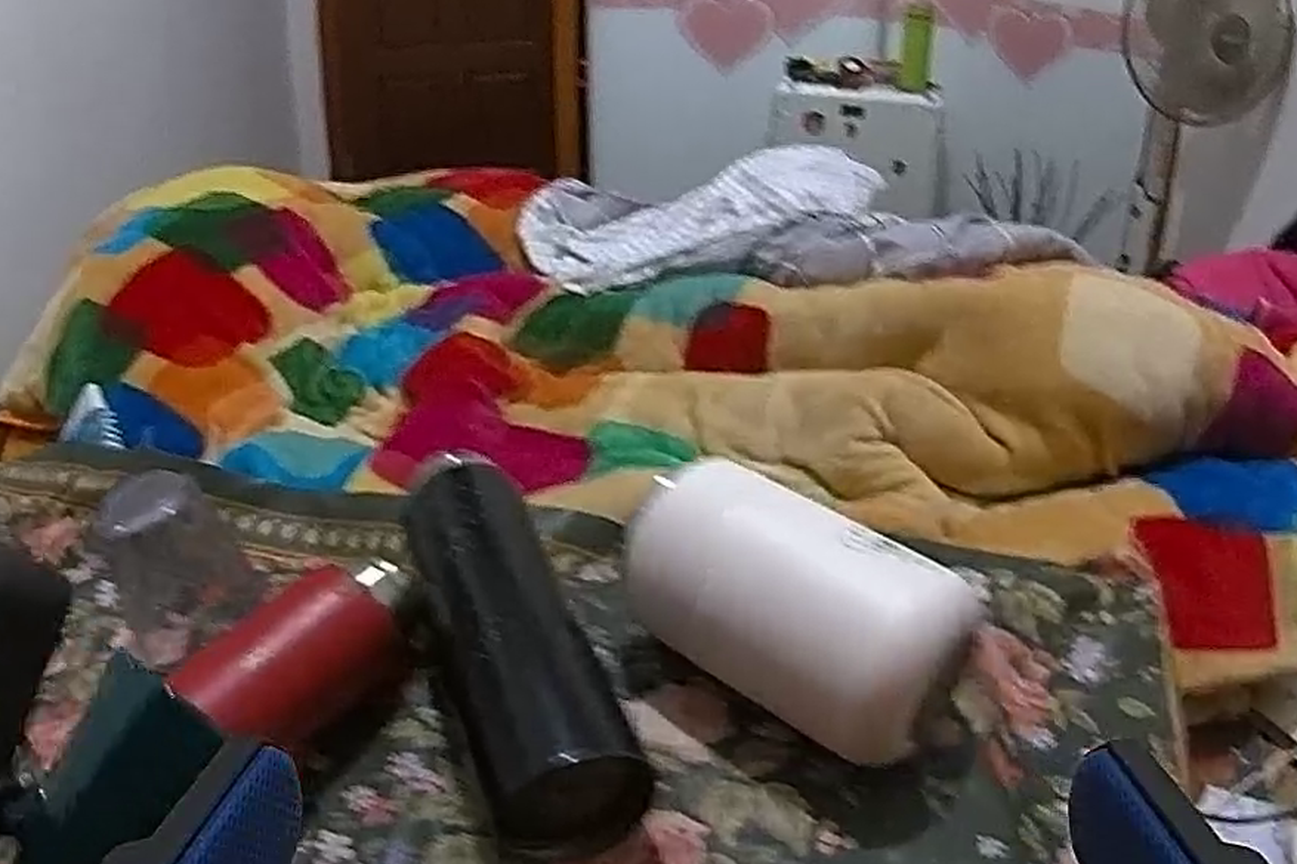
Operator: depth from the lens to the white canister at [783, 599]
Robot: 32.7 cm or so.
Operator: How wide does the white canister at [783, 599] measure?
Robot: I'd say 7.8 cm.
